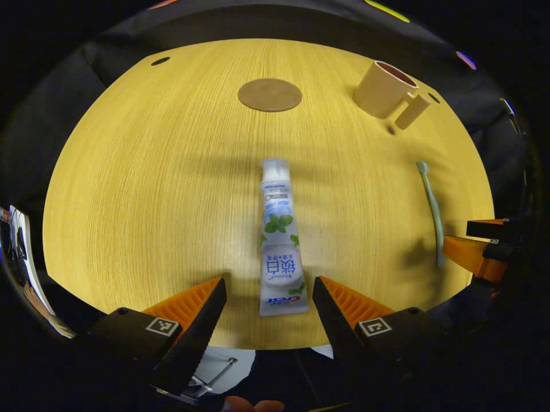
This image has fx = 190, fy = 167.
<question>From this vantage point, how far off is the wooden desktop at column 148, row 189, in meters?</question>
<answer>approx. 0.163 meters</answer>
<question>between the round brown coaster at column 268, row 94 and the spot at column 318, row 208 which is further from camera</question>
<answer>the round brown coaster at column 268, row 94</answer>
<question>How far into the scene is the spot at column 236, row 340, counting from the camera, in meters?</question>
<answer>approx. 0.135 meters</answer>
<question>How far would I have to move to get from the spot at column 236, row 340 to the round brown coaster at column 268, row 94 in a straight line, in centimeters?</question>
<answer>approx. 33.8 centimeters</answer>
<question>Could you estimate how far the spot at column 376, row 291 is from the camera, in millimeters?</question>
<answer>approx. 159 millimeters</answer>
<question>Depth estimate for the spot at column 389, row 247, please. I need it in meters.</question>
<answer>approx. 0.173 meters</answer>
